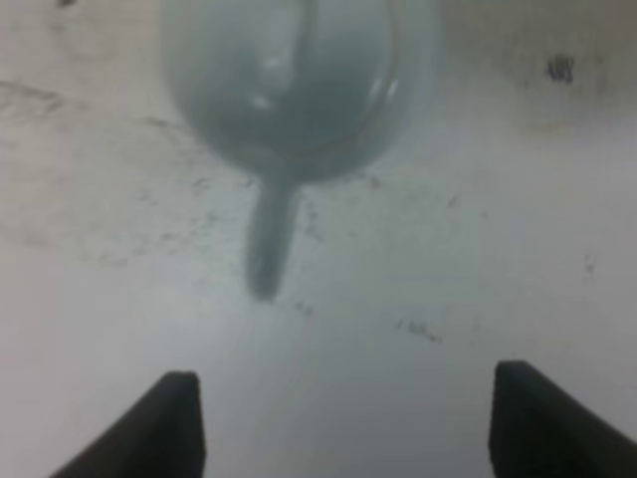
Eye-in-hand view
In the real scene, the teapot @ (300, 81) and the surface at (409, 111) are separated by 1.5 inches, point to point.
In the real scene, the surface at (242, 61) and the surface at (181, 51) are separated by 0.8 inches, point to point.
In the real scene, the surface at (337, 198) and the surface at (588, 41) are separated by 3.6 inches, point to point.
